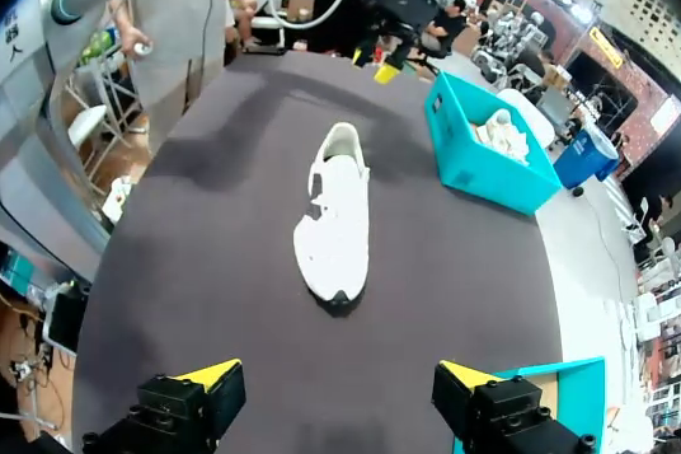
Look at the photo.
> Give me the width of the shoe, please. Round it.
10 centimeters.
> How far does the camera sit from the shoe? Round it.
36 centimeters.
